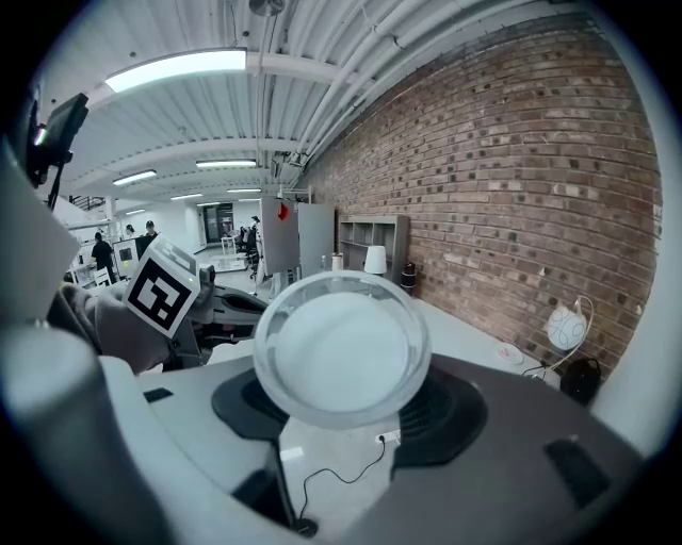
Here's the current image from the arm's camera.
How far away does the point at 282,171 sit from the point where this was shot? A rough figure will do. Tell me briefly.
Roughly 11 feet.
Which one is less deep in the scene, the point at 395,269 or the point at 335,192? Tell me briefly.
The point at 395,269, by the look of it.
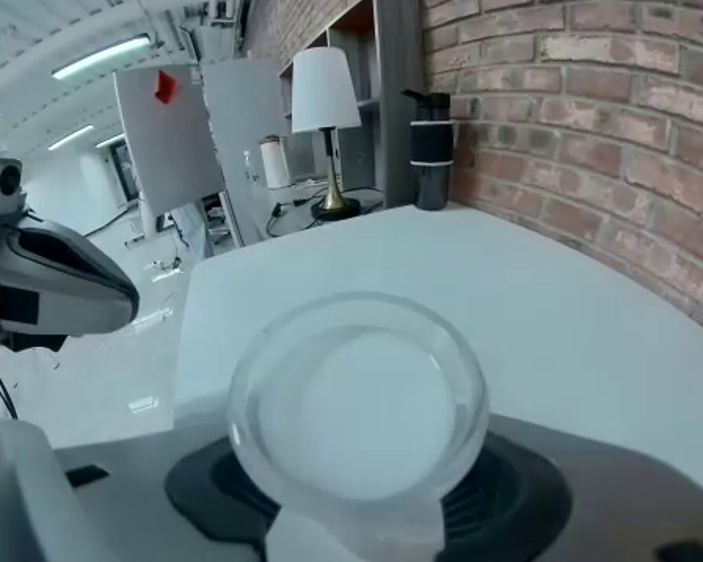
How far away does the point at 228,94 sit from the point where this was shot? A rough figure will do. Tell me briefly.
Roughly 4 feet.
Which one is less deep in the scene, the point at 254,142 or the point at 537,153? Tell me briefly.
The point at 537,153, by the look of it.
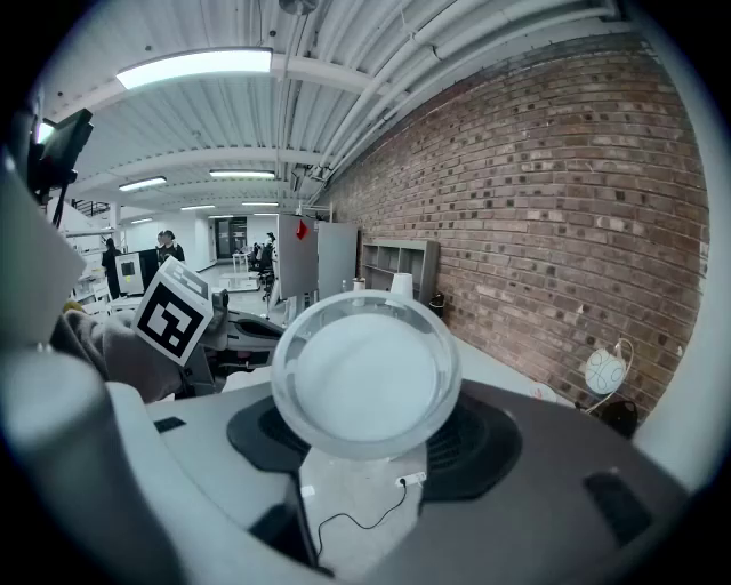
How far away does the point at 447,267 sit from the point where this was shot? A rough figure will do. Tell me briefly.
Roughly 3 feet.
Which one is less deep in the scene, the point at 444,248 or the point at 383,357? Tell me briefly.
The point at 383,357, by the look of it.
